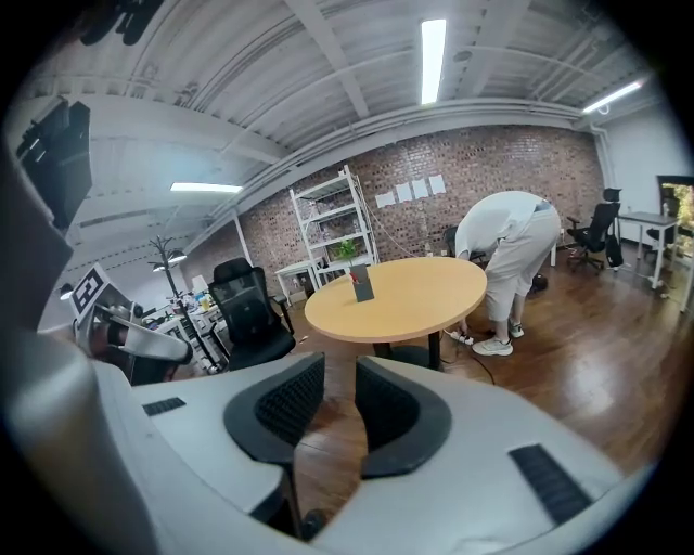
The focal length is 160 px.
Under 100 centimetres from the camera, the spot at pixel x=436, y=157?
no
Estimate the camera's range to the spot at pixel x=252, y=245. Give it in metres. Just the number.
3.651
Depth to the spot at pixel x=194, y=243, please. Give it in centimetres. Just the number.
428.3
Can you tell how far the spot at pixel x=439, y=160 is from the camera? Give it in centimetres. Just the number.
200.5
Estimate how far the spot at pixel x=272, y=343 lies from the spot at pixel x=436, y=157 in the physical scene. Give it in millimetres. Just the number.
3156
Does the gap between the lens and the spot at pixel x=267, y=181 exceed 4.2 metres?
no
